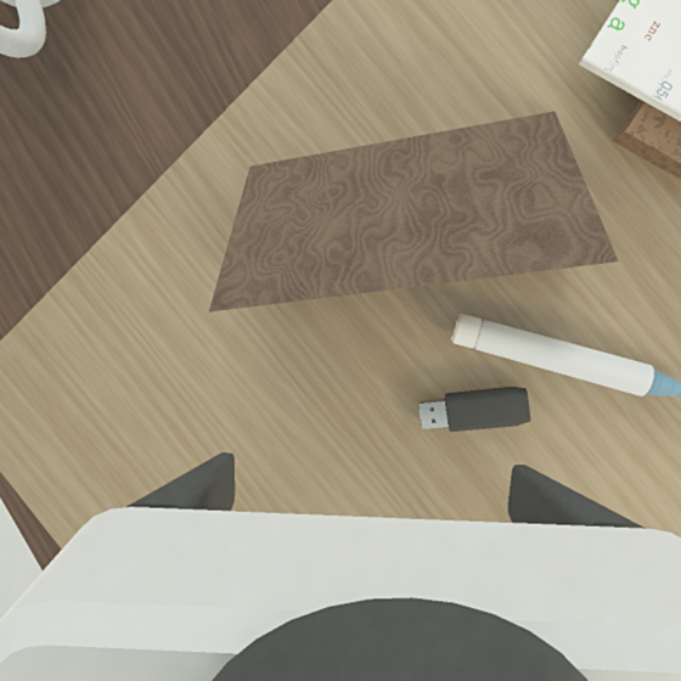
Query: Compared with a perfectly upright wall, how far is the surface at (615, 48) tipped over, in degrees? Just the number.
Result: 72
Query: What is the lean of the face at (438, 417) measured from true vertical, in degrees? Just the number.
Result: 90
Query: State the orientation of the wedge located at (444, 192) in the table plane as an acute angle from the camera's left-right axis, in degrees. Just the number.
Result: 7
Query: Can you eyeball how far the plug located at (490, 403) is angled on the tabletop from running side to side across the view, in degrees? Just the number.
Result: 9
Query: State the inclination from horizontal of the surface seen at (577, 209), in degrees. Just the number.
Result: 46
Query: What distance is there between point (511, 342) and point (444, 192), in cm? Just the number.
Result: 6.9
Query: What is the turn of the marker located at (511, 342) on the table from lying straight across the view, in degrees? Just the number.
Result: 15
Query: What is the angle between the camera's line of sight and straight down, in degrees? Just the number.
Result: 13
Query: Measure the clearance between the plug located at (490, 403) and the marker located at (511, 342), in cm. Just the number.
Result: 1.1
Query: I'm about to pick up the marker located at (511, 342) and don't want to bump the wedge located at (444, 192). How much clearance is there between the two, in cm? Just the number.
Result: 1.5
